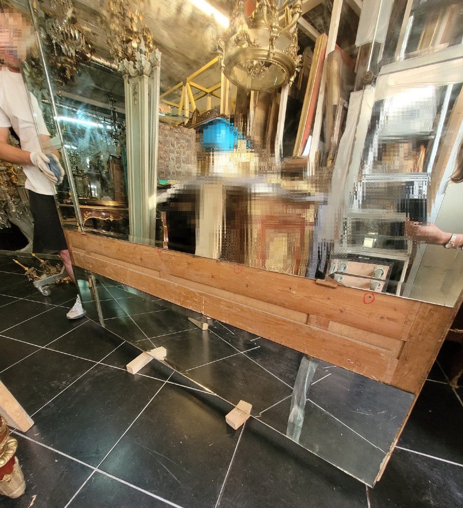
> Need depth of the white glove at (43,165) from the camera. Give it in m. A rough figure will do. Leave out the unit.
1.12
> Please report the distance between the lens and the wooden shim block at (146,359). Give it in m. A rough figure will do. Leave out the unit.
1.06
